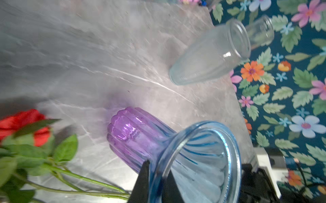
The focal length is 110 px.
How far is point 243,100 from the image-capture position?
60.0 centimetres

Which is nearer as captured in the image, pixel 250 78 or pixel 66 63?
pixel 66 63

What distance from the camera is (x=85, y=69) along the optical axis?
26.2 centimetres

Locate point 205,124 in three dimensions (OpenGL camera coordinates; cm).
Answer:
(4.1, -1.7, -9.5)

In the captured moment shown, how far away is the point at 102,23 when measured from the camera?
0.970 feet

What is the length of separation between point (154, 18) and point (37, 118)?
398 millimetres

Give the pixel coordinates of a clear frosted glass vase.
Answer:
(209, 56)

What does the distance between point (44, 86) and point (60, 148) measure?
11.9cm

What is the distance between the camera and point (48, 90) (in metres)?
0.23

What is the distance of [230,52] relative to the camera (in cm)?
22.2

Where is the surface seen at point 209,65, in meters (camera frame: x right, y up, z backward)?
(0.118, 0.078, -0.254)

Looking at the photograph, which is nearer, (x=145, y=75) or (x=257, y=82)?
(x=145, y=75)

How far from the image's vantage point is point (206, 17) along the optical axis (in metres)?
0.53

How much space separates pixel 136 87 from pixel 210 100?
1.033 feet

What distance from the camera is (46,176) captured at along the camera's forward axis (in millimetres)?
212

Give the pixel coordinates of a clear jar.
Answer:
[259,33]

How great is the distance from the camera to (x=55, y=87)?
232mm

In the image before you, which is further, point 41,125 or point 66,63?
point 66,63

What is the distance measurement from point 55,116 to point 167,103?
10.72 inches
